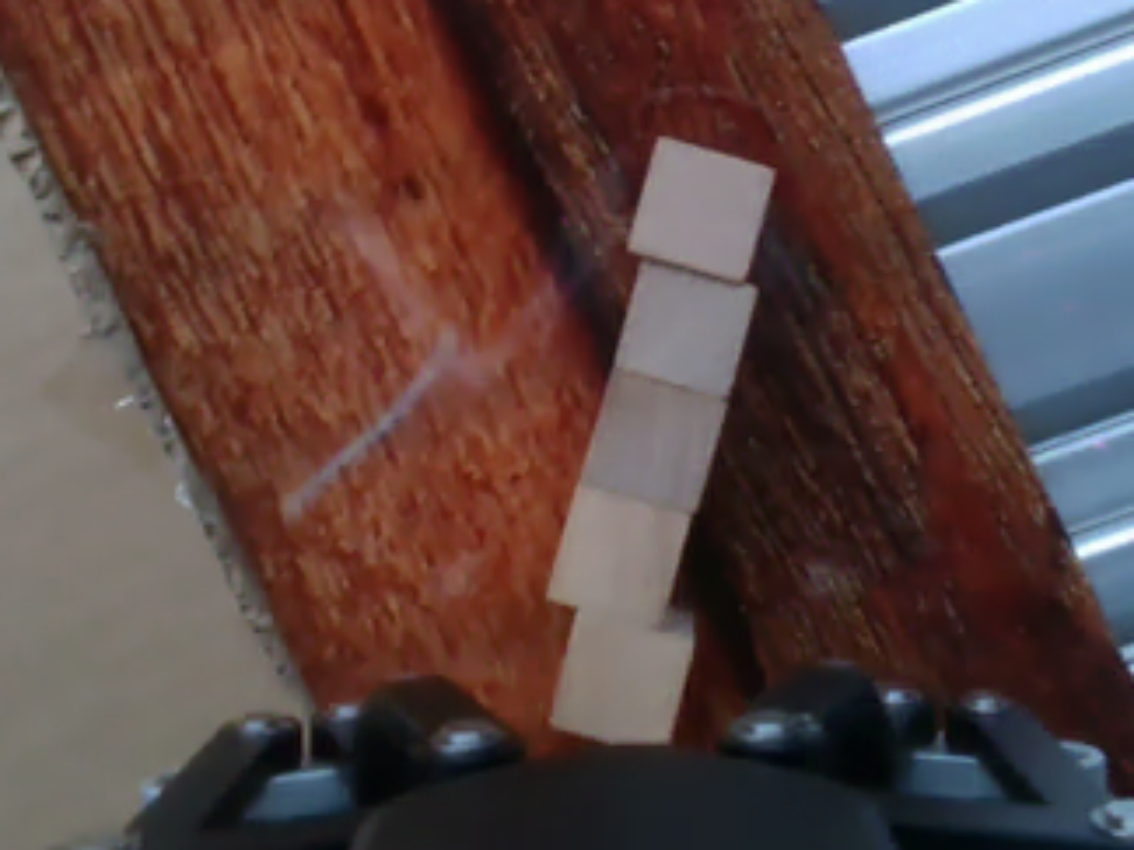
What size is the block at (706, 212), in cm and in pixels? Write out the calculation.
Real span: about 2.0 cm
Edge pixels: (641, 192), (759, 228)
Span in pixels = sqrt((759 - 641)^2 + (228 - 192)^2) = 123 px
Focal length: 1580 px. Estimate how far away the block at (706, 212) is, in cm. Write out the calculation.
Depth = focal length * real span / span in pixels = 1580 * 2.0 / 123 = 25.7 cm
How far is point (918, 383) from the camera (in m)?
0.28
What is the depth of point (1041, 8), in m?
0.28
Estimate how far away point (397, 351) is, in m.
0.28
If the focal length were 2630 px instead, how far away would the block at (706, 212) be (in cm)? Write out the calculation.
Depth = focal length * real span / span in pixels = 2630 * 2.0 / 123 = 42.8 cm
